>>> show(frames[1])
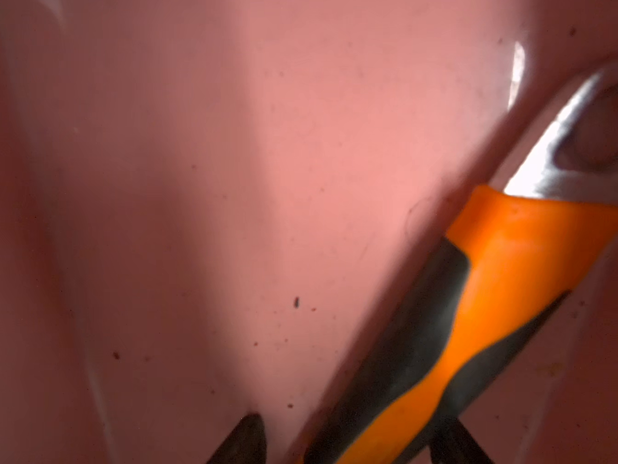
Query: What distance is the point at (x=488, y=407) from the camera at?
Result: 8.2 centimetres.
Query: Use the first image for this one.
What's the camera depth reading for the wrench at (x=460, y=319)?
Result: 6.2 centimetres.
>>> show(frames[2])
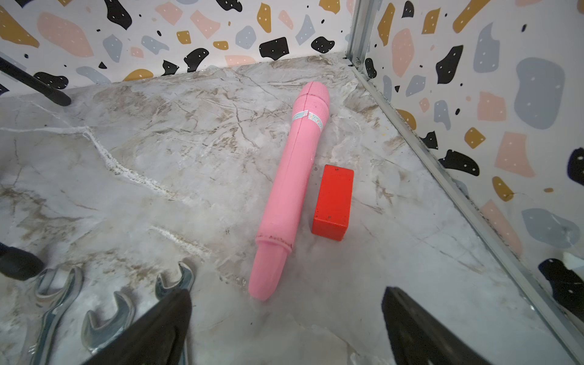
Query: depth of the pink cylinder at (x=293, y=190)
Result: 17.9 centimetres.
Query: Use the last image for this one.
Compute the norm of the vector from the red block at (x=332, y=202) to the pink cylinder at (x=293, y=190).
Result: 3.5 centimetres.
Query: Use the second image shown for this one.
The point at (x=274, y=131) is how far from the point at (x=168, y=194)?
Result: 14.3 centimetres.
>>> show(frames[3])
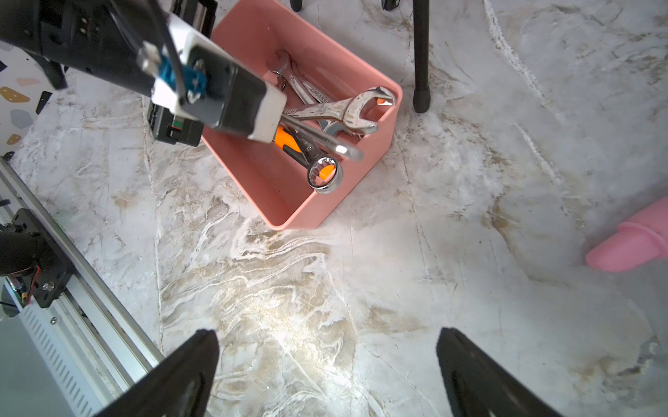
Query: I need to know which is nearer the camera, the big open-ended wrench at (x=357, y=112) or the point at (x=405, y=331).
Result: The big open-ended wrench at (x=357, y=112).
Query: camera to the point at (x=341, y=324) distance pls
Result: 24.6 centimetres.
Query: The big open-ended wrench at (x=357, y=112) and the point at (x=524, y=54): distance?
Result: 21.2 centimetres.
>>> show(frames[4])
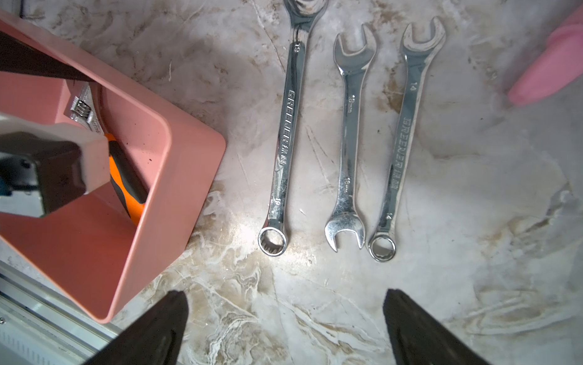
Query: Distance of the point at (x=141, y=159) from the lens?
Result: 22.7 centimetres.
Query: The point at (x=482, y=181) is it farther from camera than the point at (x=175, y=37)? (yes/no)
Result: No.
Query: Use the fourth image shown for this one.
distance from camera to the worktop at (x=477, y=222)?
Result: 16.8 centimetres.
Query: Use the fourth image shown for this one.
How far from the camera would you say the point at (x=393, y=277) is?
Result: 18.7 centimetres.
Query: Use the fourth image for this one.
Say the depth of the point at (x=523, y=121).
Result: 15.4 centimetres.
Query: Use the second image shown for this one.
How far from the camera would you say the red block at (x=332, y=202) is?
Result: 17.6 centimetres.
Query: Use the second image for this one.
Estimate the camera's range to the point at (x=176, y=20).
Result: 34.0 centimetres.
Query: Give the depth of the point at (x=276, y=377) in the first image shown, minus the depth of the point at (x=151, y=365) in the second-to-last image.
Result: -21.2 centimetres.
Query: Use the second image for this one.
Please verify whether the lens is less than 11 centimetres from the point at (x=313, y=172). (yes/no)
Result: No.
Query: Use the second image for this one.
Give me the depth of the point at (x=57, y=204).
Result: 21.4 centimetres.
